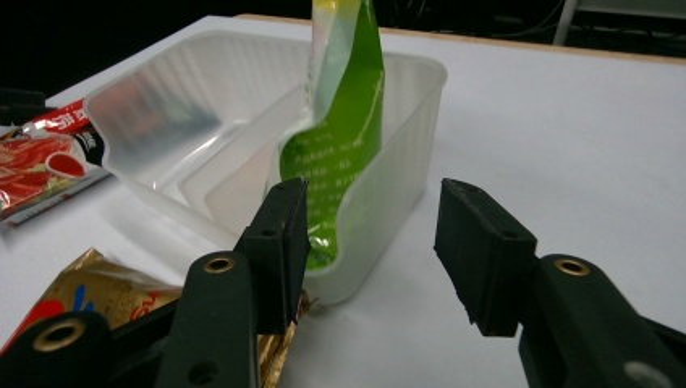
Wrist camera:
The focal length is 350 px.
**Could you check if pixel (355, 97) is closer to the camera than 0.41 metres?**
Yes.

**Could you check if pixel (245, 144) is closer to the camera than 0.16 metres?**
No.

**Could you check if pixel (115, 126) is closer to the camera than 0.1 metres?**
No.

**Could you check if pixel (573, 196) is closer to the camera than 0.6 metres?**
Yes.

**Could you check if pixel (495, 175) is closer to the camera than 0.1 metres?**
No.

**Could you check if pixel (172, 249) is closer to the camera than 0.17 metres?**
No.

